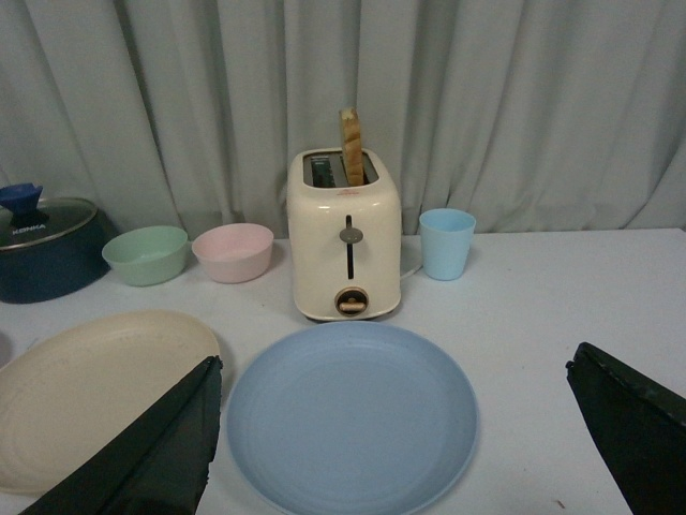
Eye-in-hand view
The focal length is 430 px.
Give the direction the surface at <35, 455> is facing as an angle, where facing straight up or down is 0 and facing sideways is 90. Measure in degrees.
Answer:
13°
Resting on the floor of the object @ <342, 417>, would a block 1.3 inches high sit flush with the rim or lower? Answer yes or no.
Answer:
No
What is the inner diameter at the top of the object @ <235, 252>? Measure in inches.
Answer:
4.2 inches
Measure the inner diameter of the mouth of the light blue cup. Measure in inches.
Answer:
2.9 inches
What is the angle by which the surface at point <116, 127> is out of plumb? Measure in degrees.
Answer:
6°
